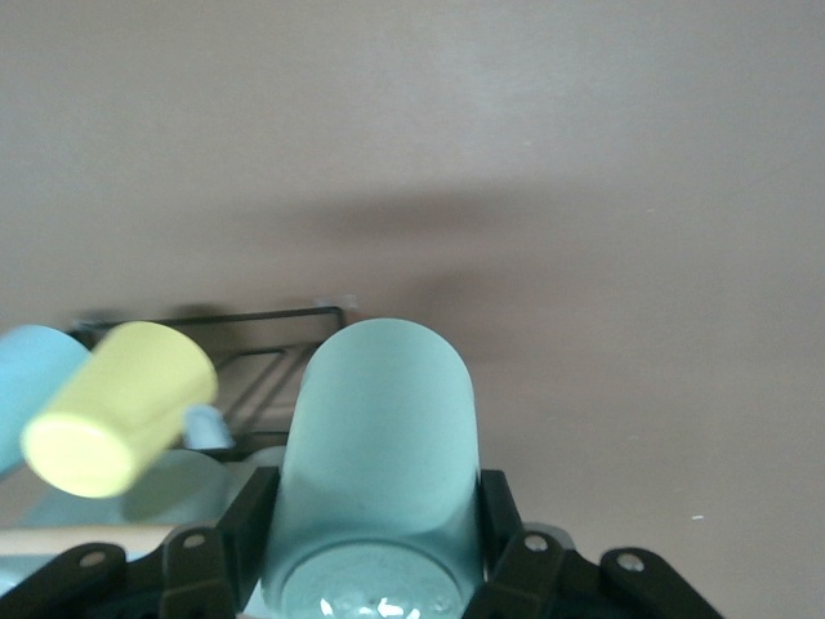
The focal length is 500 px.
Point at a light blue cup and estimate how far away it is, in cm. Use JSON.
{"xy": [374, 538], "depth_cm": 11.3}
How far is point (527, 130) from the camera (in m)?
0.336
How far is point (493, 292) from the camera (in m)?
0.374
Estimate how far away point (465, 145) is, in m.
0.342
